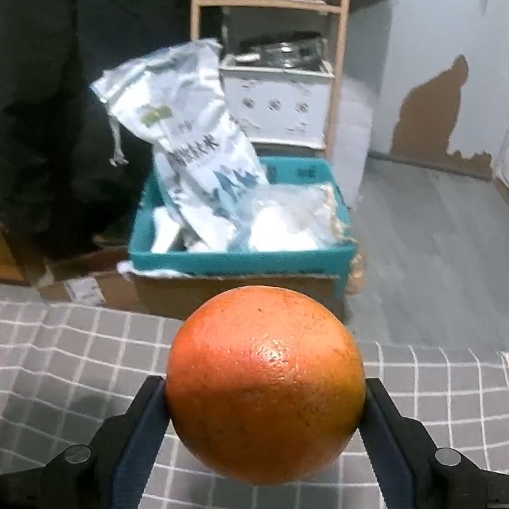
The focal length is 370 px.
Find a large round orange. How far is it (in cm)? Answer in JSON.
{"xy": [266, 386], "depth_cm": 9.0}
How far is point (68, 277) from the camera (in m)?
0.818
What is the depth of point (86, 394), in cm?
34.2
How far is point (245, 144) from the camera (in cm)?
63.2
